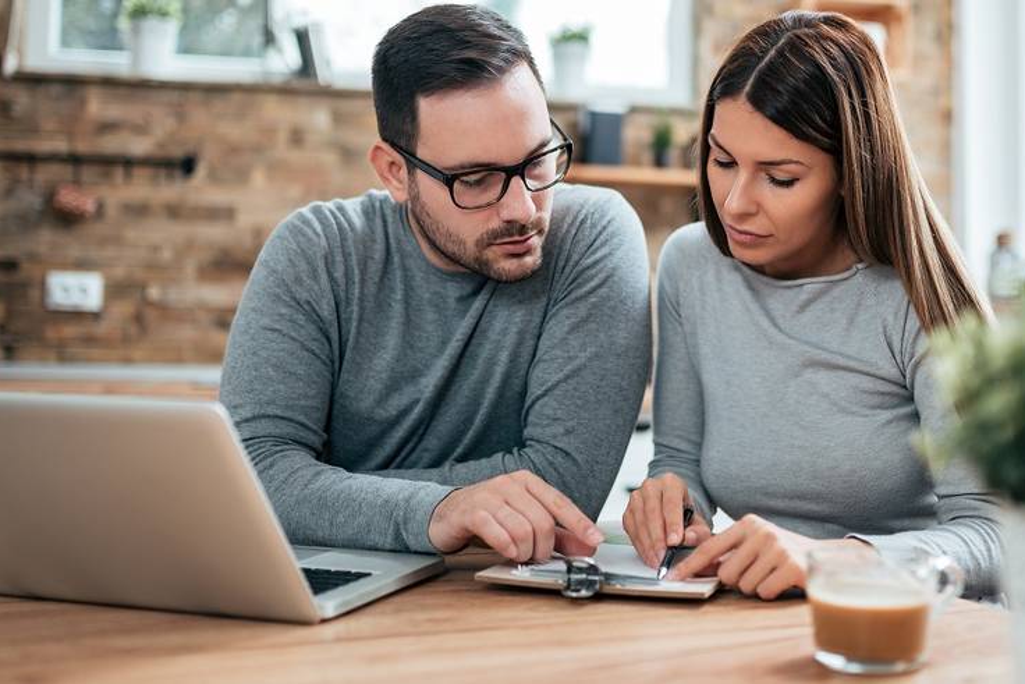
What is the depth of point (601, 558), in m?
1.095
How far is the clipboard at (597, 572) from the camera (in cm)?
99.1
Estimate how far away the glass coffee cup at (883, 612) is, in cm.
76.0
